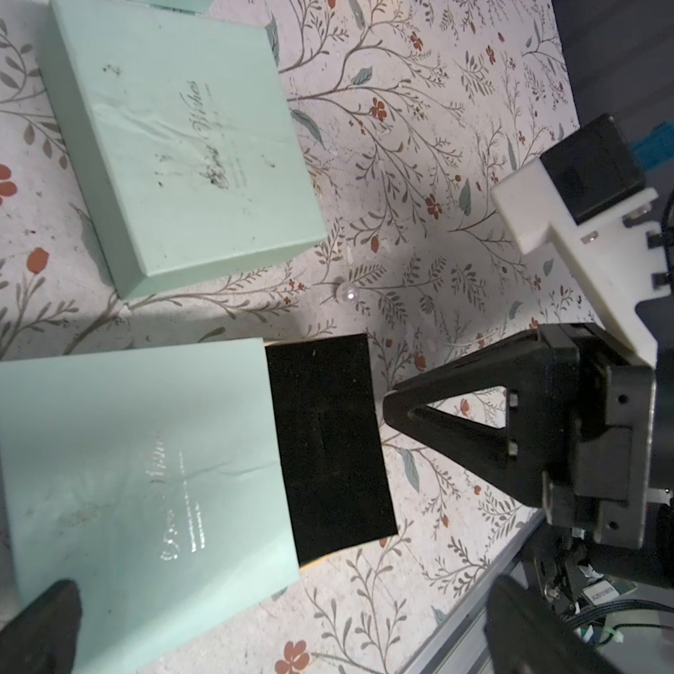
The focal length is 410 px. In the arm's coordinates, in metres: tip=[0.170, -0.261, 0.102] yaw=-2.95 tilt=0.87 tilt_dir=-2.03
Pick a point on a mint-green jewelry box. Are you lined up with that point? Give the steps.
Mint-green jewelry box: pixel (160, 82)
Going straight down, the gripper lands at: (187, 553)
Gap right in the image ≈ -0.018 m
Gap up in the image ≈ 0.157 m
Image right, in the arm's axes = (cos(yaw), sin(yaw)) = (cos(-2.95), sin(-2.95)) = (-0.982, -0.190)
Image up, in the arm's axes = (-sin(yaw), cos(yaw)) = (0.190, -0.982)
Move = gap right · image right + gap up · image up = -0.018 · (-0.982, -0.190) + 0.157 · (0.190, -0.982) = (0.048, -0.151) m
Target = tip + move = (0.170, -0.261) + (0.048, -0.151) = (0.218, -0.412) m
Length of the move = √(0.048² + (-0.151)²) = 0.158 m
Lined up (within 0.02 m)? 0.158 ≥ 0.02, so no
